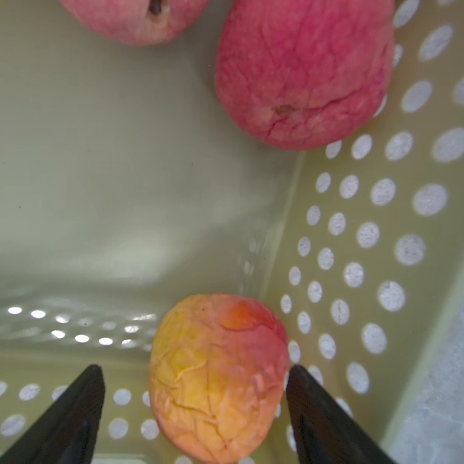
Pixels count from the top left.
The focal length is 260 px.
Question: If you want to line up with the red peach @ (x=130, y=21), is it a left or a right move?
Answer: Left.

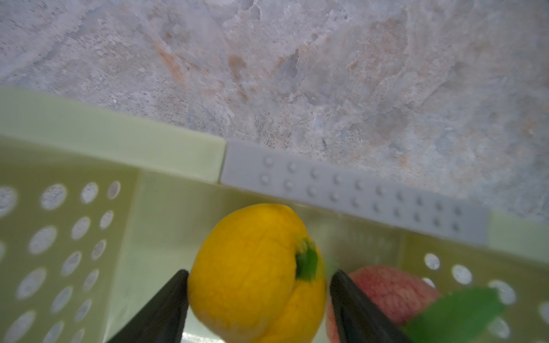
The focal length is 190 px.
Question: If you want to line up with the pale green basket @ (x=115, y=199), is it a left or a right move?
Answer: Left.

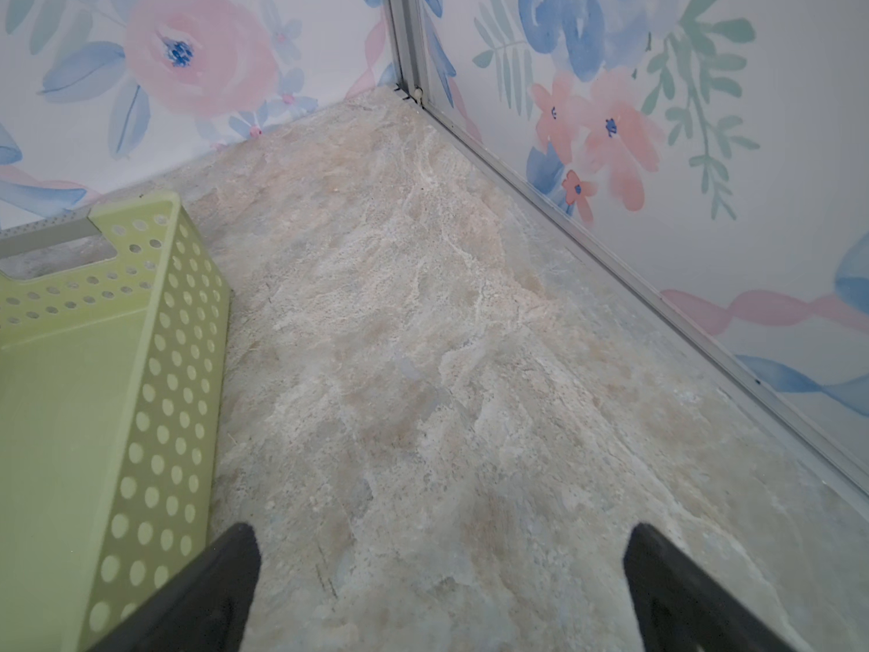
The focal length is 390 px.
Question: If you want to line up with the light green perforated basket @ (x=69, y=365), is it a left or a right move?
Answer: Left.

